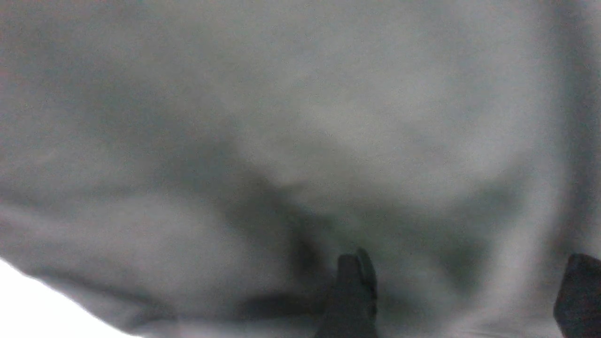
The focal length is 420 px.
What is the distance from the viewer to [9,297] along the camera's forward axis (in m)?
0.190

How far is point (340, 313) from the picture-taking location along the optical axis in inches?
3.50

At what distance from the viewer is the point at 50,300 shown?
189mm

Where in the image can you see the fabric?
(300, 140)

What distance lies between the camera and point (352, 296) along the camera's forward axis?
93 millimetres
